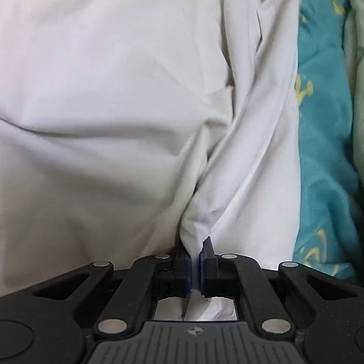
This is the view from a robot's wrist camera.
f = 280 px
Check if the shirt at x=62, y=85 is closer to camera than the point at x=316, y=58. Yes.
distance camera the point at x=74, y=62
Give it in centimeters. Approximately 12.9 cm.
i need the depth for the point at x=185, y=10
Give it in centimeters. Approximately 17.0 cm.
